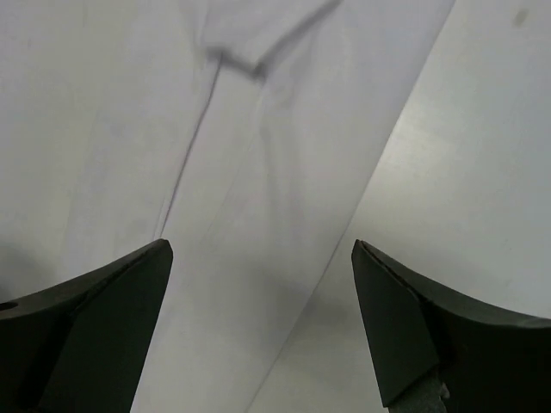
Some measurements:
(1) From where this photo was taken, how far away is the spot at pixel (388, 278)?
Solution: about 104 mm
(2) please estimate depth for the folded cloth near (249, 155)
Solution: about 267 mm
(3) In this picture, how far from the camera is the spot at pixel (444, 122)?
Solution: about 231 mm
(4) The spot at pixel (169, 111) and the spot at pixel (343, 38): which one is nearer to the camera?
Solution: the spot at pixel (343, 38)
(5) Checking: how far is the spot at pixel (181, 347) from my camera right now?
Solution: about 301 mm
